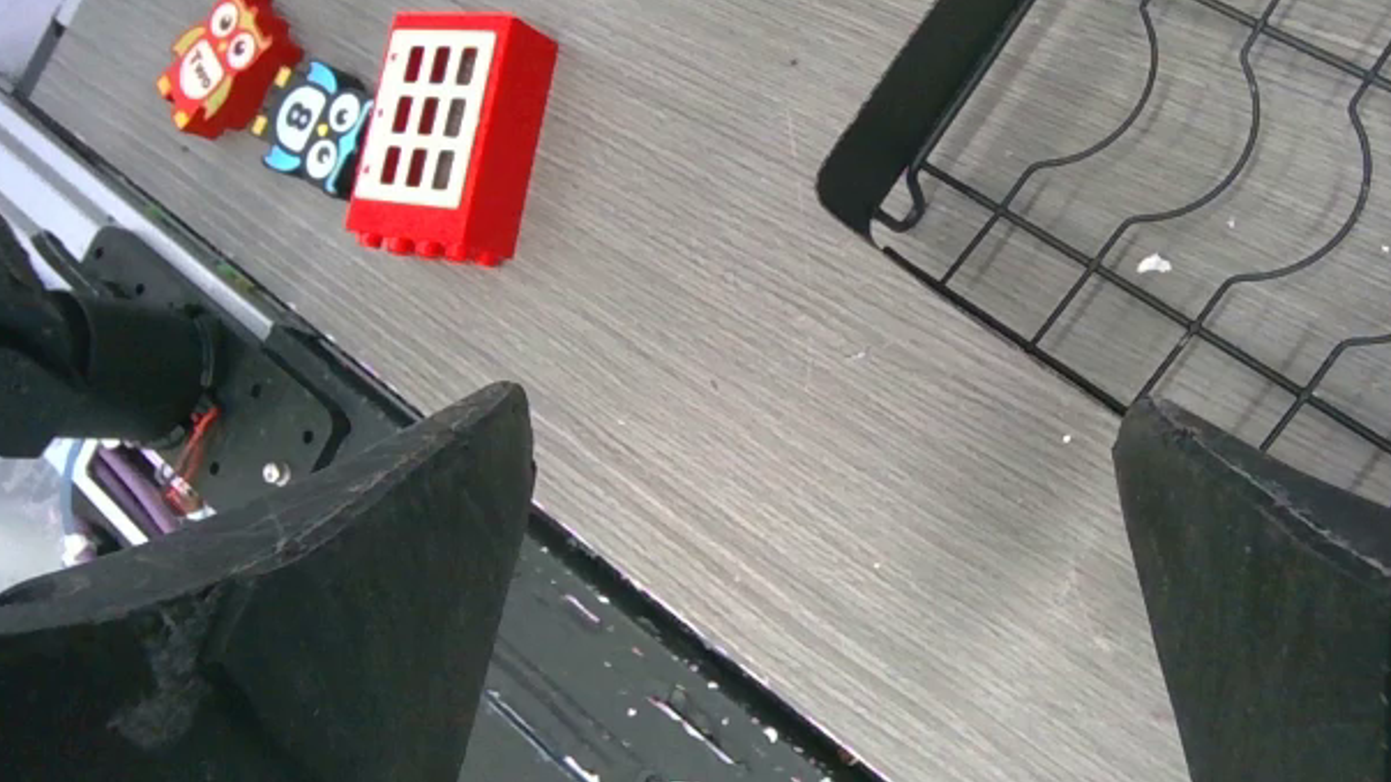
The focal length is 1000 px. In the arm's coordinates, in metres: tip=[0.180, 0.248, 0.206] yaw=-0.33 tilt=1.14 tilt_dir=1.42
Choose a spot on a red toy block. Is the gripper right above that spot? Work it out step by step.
Red toy block: pixel (469, 63)
Going straight down, the gripper lands at: (1047, 477)
Offset right in the image ≈ -0.216 m
Offset up in the image ≈ 0.168 m
Image right, in the arm's axes = (cos(yaw), sin(yaw)) = (cos(-0.33), sin(-0.33)) = (0.946, -0.324)
Image up, in the arm's axes = (-sin(yaw), cos(yaw)) = (0.324, 0.946)
Move = offset right × image right + offset up × image up = -0.216 × (0.946, -0.324) + 0.168 × (0.324, 0.946) = (-0.150, 0.229) m
Target = tip + move = (0.180, 0.248) + (-0.150, 0.229) = (0.030, 0.477) m
Distance to move = √((-0.150)² + 0.229²) = 0.274 m
Lined up (within 0.02 m)? 0.274 ≥ 0.02, so no
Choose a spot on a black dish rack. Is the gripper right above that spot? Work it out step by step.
Black dish rack: pixel (1366, 192)
Going straight down, the gripper lands at: (1047, 477)
Offset right in the image ≈ 0.101 m
Offset up in the image ≈ 0.080 m
Image right, in the arm's axes = (cos(yaw), sin(yaw)) = (cos(-0.33), sin(-0.33)) = (0.946, -0.324)
Image up, in the arm's axes = (-sin(yaw), cos(yaw)) = (0.324, 0.946)
Move = offset right × image right + offset up × image up = 0.101 × (0.946, -0.324) + 0.080 × (0.324, 0.946) = (0.121, 0.043) m
Target = tip + move = (0.180, 0.248) + (0.121, 0.043) = (0.301, 0.291) m
Distance to move = √(0.121² + 0.043²) = 0.128 m
Lined up (within 0.02 m)? 0.128 ≥ 0.02, so no
